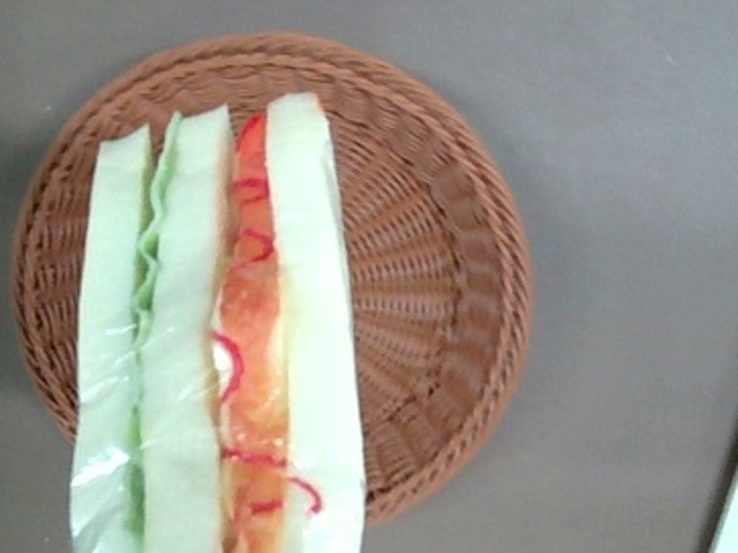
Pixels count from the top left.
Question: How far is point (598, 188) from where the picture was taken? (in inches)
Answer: 19.1 inches

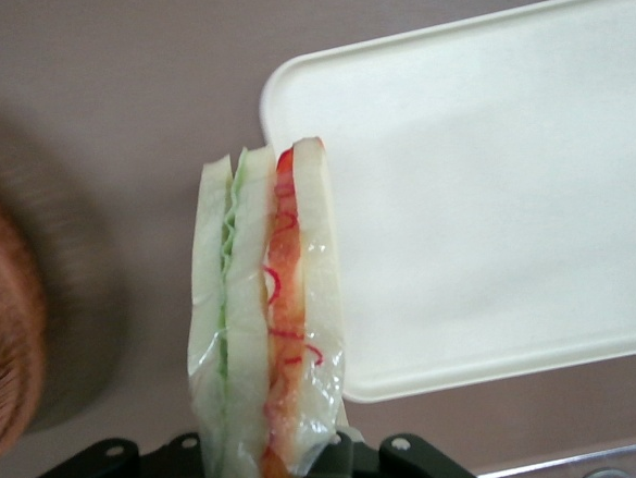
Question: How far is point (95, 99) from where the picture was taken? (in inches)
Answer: 11.4 inches

